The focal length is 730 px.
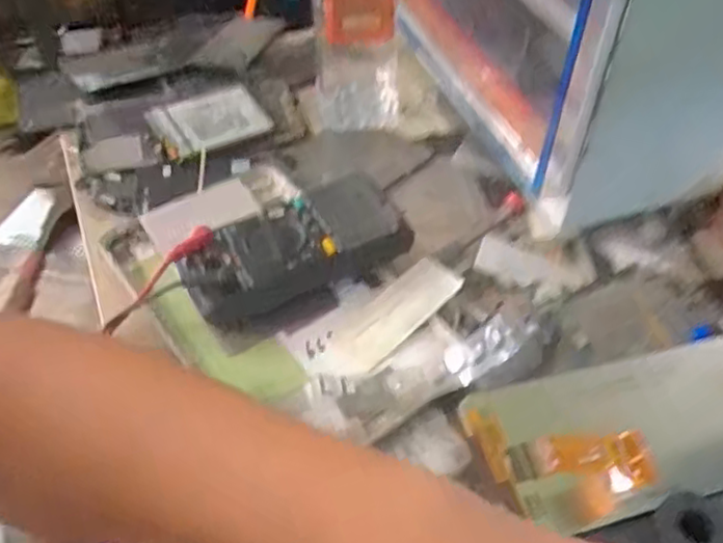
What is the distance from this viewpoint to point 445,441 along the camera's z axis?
0.366 m

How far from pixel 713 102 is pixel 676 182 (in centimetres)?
5.7

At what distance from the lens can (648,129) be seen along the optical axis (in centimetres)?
41.0

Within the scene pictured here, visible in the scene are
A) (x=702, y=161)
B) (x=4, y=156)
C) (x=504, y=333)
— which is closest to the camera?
(x=504, y=333)

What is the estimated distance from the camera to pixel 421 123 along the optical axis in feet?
1.802

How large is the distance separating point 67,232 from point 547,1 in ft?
2.361

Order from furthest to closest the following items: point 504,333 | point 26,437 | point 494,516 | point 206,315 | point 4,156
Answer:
point 4,156, point 206,315, point 504,333, point 26,437, point 494,516

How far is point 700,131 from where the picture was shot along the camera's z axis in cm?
42.1

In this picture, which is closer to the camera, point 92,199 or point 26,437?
point 26,437

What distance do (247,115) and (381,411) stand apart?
27.3 cm

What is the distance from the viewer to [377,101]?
0.544m

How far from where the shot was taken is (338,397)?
1.217 feet

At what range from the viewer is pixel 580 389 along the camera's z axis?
354 mm

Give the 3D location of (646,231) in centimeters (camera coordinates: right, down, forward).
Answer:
(18.7, -2.7, 47.5)

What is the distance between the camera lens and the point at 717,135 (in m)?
0.426

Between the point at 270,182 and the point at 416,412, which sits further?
the point at 270,182

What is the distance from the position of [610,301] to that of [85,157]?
36.4 cm

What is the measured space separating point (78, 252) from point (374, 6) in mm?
610

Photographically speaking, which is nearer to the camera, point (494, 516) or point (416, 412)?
point (494, 516)

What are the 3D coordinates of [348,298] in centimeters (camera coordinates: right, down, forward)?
(-0.7, 1.5, 41.6)

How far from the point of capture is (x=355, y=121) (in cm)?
54.4

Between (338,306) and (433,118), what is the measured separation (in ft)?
0.673

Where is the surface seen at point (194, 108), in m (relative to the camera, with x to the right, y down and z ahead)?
(-0.122, -0.120, 0.536)
